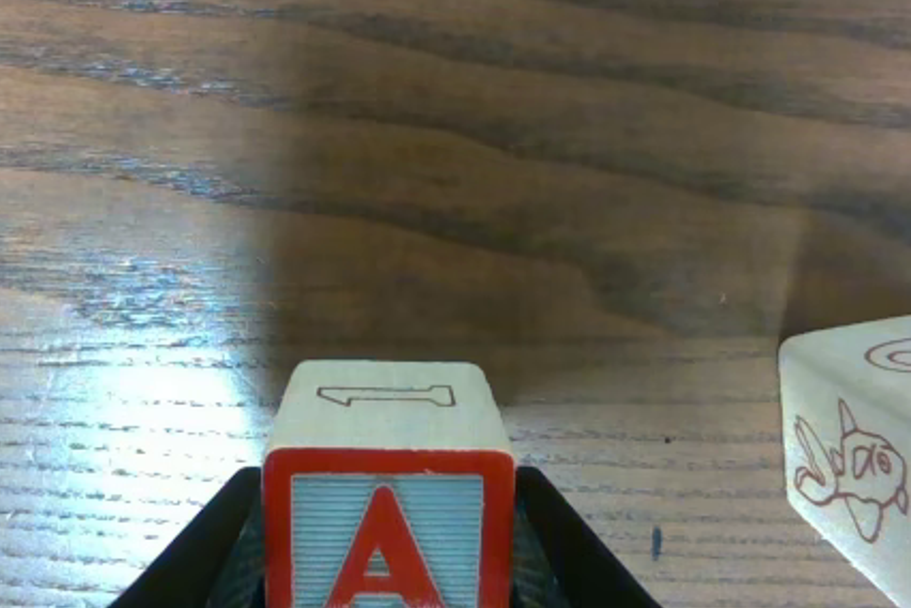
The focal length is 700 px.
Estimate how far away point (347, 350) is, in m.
0.11
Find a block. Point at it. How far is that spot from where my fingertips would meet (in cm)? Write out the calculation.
Where the fingertips would meet: pixel (373, 503), depth ≈ 9.5 cm
Block: pixel (388, 467), depth ≈ 8.0 cm
Ahead = object depth - fingertip depth = 8.0 - 9.5 = -1.5 cm
Right of the fingertips ≈ 0.2 cm
Down from the fingertips ≈ -1.0 cm
Total distance = √(ahead² + right² + down²) = √((-1.5)² + 0.2² + (-1.0)²) = 1.8 cm
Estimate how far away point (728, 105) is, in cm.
10.2
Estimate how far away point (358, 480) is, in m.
0.08
